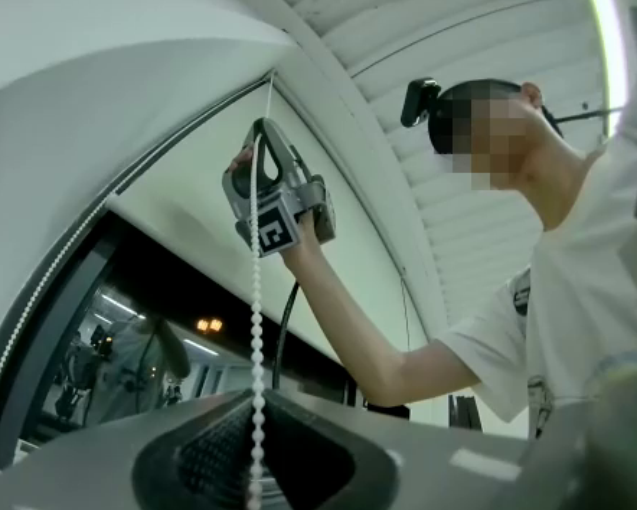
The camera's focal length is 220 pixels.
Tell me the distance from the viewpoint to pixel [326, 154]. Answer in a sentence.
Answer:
The estimated depth of pixel [326, 154] from the camera is 115.7 centimetres.
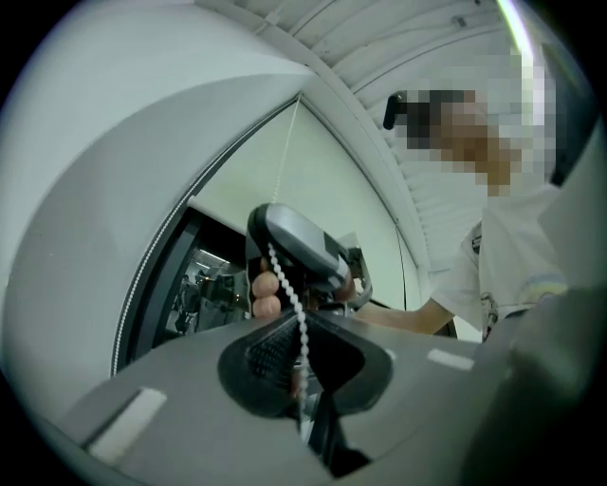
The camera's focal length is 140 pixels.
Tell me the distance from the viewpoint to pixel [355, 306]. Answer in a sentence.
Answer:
The estimated depth of pixel [355, 306] from the camera is 14.6 centimetres.
